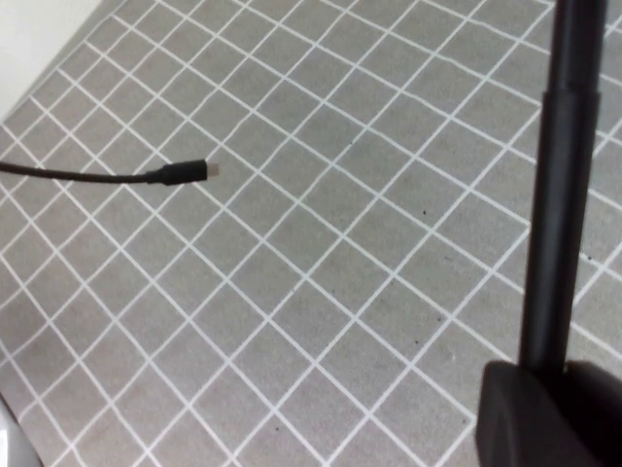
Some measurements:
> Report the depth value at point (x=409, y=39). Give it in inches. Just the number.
20
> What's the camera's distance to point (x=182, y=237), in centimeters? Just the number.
47
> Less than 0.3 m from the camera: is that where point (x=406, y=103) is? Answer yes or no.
no
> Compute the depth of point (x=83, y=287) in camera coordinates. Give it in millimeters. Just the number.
481
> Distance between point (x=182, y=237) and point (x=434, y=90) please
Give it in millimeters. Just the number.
235
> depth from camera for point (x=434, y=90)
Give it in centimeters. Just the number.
48
